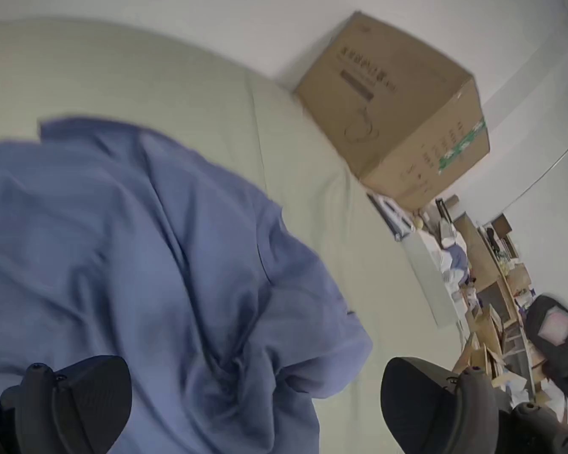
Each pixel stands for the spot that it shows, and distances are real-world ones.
How far would I have to move to get from the spot at <194, 69> to the spot at <61, 222> in a straight line? Answer in a sentence.
The spot at <194, 69> and the spot at <61, 222> sit about 54.3 centimeters from each other.

How far would I have to move to get from the spot at <328, 428> to the spot at <225, 431> in a straight line? Answer in a sentence.
The spot at <328, 428> and the spot at <225, 431> sit about 12.2 centimeters from each other.

How far would I have to move to get from the spot at <270, 432> to the spot at <257, 148> in a straight line? Answer in a sentence.
The spot at <270, 432> and the spot at <257, 148> sit about 41.6 centimeters from each other.

Determine whether the spot at <194, 69> is located at a distance greater than 23 centimeters from the camera. Return a boolean.
True

Tell me if the spot at <399, 88> is beyond 100 centimeters from the camera. Return a boolean.
False

How much farther from the viewer is the spot at <328, 428> than the spot at <270, 432>? Answer in a sentence.
The front-to-back separation from the spot at <270, 432> back to the spot at <328, 428> is 5.4 centimeters.

Tell me whether the spot at <225, 431> is closer to the camera than the spot at <257, 148>. Return a boolean.
True

The spot at <61, 222>: less than 6 centimeters from camera? Return a boolean.
False

